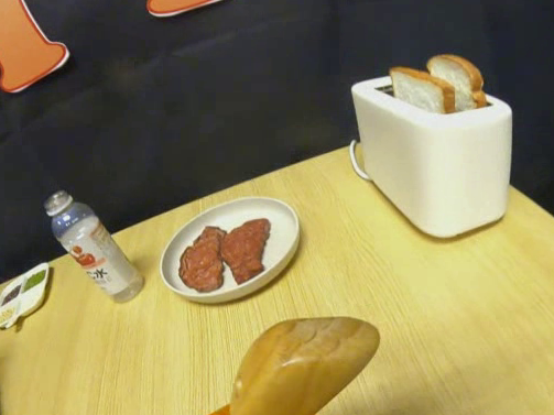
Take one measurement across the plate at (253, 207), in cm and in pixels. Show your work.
True size ≈ 20.8 cm
Edge pixels: (162, 278), (299, 223)
Size in the image = √((299 − 162)² + (278 − 223)²) = 148 px
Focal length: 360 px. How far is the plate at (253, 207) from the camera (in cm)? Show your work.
Distance = focal length × true size ÷ size in the image = 360 × 20.8 ÷ 148 = 50.6 cm
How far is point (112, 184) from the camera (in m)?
0.675
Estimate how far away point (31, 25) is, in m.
0.413
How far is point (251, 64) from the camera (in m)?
0.551
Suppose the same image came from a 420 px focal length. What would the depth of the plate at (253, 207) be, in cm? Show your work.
Distance = focal length × true size ÷ size in the image = 420 × 20.8 ÷ 148 = 59.0 cm
